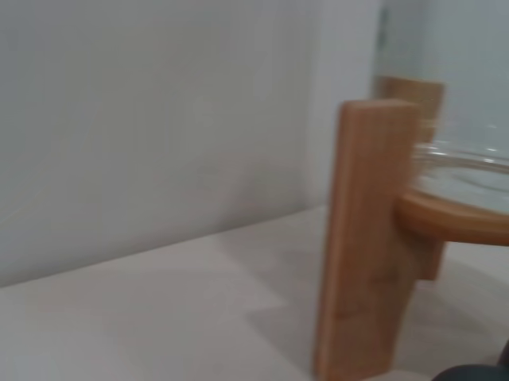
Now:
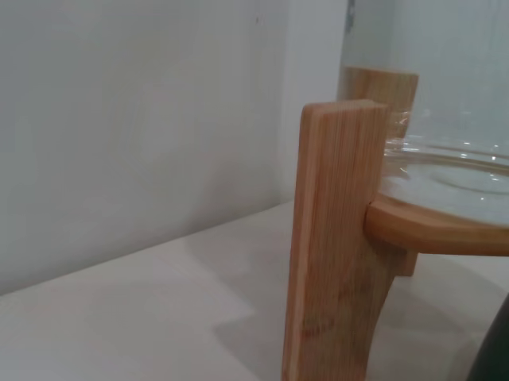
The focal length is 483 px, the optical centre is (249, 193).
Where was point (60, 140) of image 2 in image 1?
[108, 138]
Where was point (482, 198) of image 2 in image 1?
[506, 197]
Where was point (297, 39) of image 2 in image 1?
[328, 50]
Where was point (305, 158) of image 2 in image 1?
[341, 150]
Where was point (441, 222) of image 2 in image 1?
[467, 213]
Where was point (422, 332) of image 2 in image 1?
[446, 330]
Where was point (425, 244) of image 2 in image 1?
[453, 233]
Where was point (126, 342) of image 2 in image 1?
[165, 325]
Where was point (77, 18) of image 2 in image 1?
[129, 26]
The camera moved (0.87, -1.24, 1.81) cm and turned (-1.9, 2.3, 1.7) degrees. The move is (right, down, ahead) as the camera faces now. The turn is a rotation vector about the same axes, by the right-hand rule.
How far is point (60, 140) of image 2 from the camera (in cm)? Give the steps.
In image 1: (108, 138)
Lens distortion: small
With the camera's turn undone = (108, 138) rotated by (1.9, -2.3, -1.7) degrees = (84, 125)
Shift in x = 84 - 60 = 24 px
Pixels from centre = 84 - 249 = -165 px
Depth = (focal length × move right - pixels from centre × move ahead) / shift = (483 × 0.87 - (-165) × 1.81) / 24 = (420.21 - (-298.65)) / 24 = 718.86 / 24 = 30.0 cm
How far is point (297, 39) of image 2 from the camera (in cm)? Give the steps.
In image 1: (328, 50)
Lens distortion: small
With the camera's turn undone = (328, 50) rotated by (1.9, -2.3, -1.7) degrees = (304, 31)
Shift in y = 31 - 39 = -8 px, too small to triangulate
Depth by eye ≈ 41.0 cm
